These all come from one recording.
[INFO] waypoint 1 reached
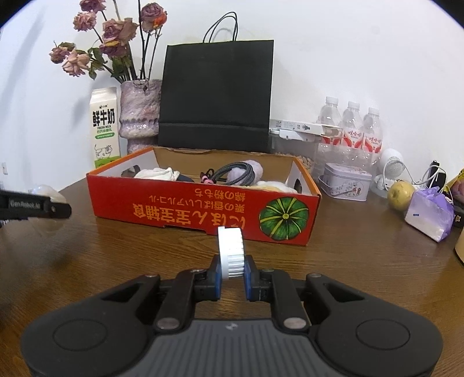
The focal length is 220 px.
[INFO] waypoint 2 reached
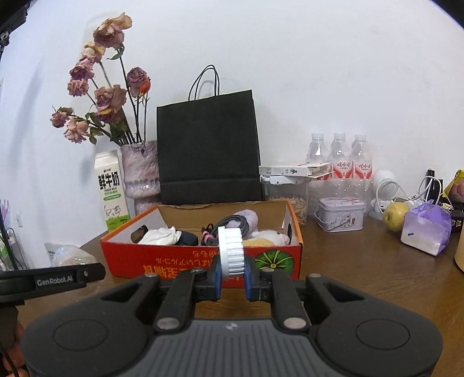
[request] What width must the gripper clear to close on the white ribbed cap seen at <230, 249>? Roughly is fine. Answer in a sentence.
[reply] It measures about 15 mm.
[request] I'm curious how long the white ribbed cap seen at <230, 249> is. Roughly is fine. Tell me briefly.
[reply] 32 mm end to end.
